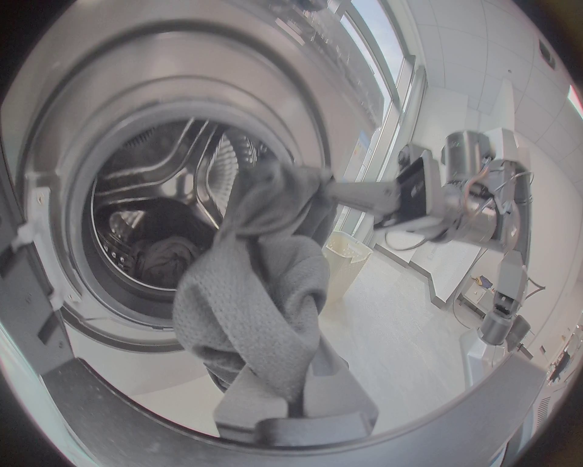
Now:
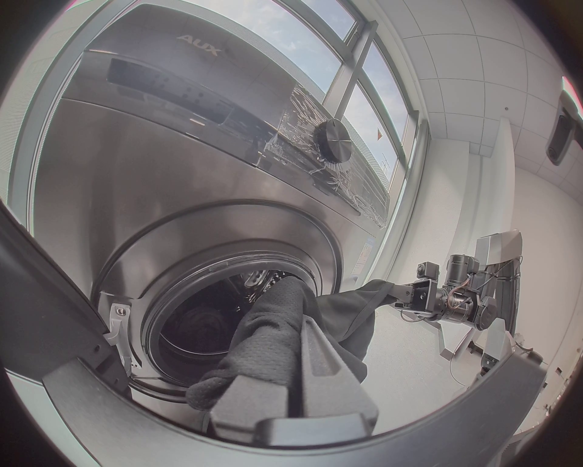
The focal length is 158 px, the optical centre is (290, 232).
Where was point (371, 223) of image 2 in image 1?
[364, 113]
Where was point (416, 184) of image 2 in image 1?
[411, 129]
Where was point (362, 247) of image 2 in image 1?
[355, 144]
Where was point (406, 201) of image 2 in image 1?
[399, 145]
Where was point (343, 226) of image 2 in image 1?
[328, 96]
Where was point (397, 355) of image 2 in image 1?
[389, 298]
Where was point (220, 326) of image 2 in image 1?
[192, 256]
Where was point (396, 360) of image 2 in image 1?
[389, 303]
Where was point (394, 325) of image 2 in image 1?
[385, 270]
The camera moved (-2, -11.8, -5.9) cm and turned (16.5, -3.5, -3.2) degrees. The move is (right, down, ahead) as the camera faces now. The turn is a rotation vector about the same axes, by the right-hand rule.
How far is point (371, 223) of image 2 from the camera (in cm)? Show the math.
Match in image 1: (364, 113)
Lens distortion: too large to triangulate
Depth ≈ 34.1 cm
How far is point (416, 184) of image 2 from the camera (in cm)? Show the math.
Match in image 1: (411, 129)
Lens distortion: too large to triangulate
Depth ≈ 178.9 cm
